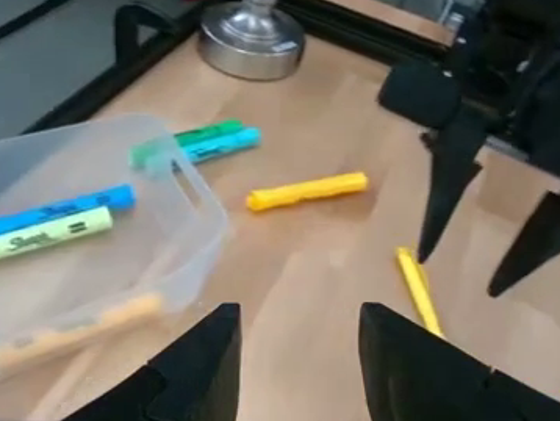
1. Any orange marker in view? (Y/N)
Y
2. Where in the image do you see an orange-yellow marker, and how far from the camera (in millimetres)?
(307, 191), 467 millimetres
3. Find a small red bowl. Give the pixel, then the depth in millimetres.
No small red bowl visible
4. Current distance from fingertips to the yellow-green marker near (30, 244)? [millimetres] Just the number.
320
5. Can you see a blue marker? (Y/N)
Y
